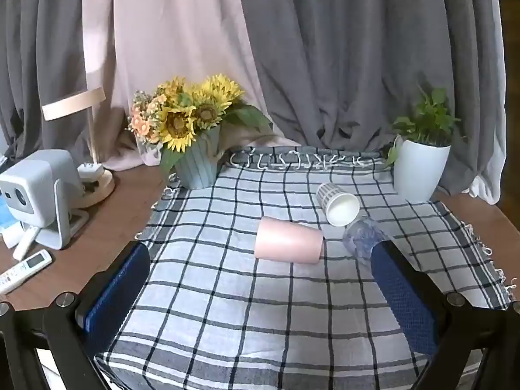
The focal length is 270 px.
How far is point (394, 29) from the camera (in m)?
0.56
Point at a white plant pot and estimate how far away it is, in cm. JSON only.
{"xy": [419, 164], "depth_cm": 52.7}
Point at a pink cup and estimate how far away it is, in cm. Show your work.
Location: (286, 241)
Edge pixels: (256, 236), (321, 249)
Size in the image = √((321 - 256)² + (249 - 236)²) = 66 px
Real size ≈ 10.6 cm
Depth = focal length · real size / size in the image = 270 · 10.6 / 66 = 43.4 cm
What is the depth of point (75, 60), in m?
0.67
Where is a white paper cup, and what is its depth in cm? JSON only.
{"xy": [342, 206], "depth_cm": 51.2}
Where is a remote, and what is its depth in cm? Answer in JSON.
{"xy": [43, 259], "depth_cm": 39.7}
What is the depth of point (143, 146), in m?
0.80
